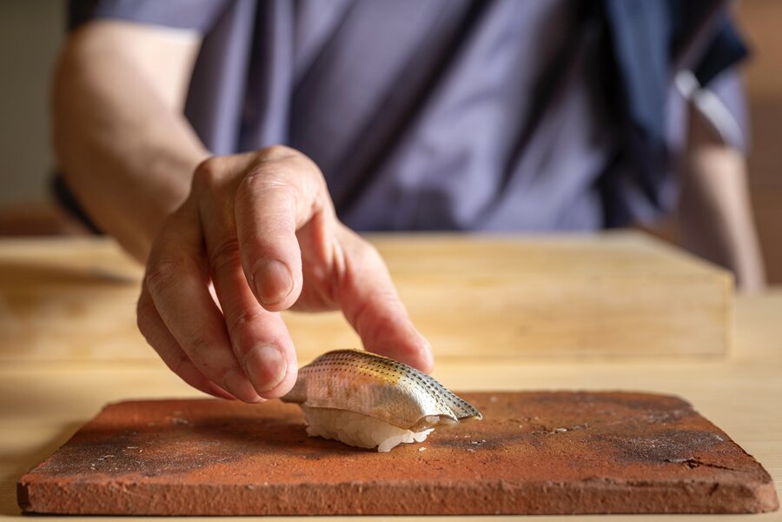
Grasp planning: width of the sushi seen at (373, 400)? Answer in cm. 3.4 centimeters.
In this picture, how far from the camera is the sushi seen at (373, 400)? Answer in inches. 19.3 inches.
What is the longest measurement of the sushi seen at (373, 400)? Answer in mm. 70 millimeters.
